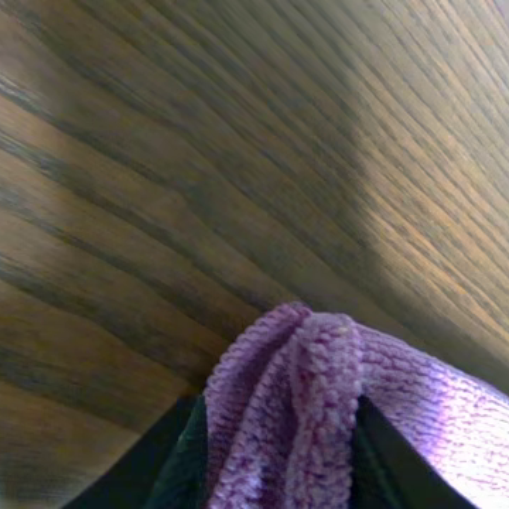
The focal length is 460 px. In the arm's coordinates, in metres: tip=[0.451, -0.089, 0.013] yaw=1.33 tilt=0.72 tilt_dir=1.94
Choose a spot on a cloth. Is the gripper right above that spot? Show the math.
Cloth: pixel (310, 361)
Going straight down, the gripper lands at: (267, 417)
Error right in the image ≈ 0.003 m
Error up in the image ≈ 0.014 m
Image right, in the arm's axes = (cos(yaw), sin(yaw)) = (cos(1.33), sin(1.33)) = (0.238, 0.971)
Image up, in the arm's axes = (-sin(yaw), cos(yaw)) = (-0.971, 0.238)
Move = error right × image right + error up × image up = 0.003 × (0.238, 0.971) + 0.014 × (-0.971, 0.238) = (-0.013, 0.006) m
Goal = tip + move = (0.451, -0.089) + (-0.013, 0.006) = (0.438, -0.083) m
Length of the move = √((-0.013)² + 0.006²) = 0.014 m
Lined up (within 0.02 m)? 0.014 < 0.02, so yes
